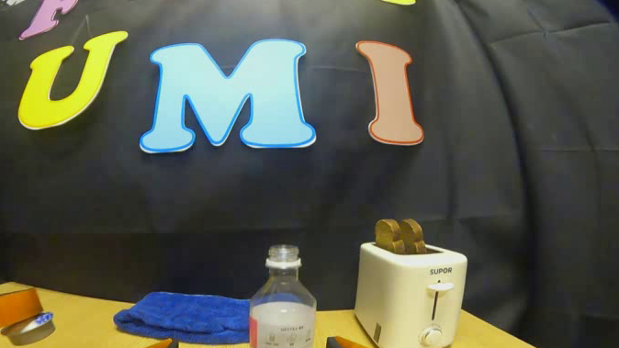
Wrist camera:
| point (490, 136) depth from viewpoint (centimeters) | 67.8 |
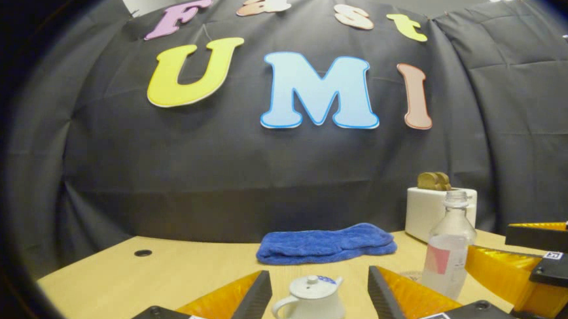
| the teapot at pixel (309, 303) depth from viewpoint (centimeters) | 19.7 |
